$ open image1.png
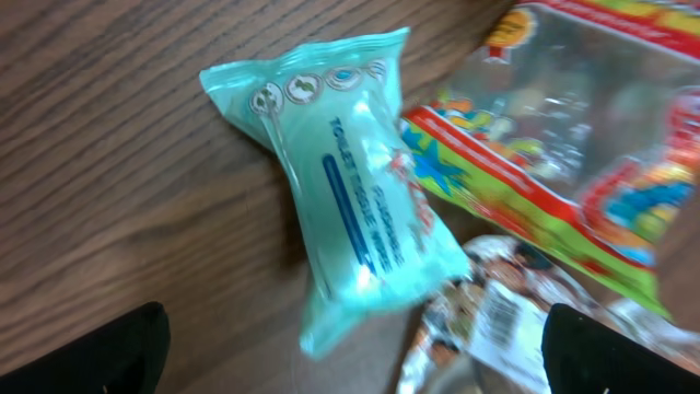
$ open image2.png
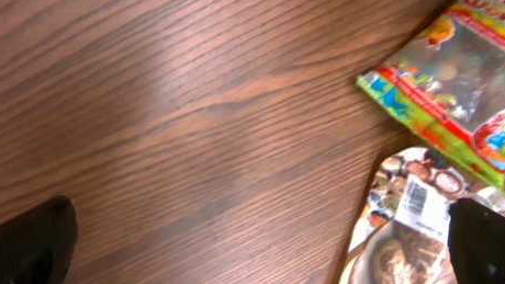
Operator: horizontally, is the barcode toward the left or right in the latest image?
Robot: Right.
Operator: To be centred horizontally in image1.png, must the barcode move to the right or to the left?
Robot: Left.
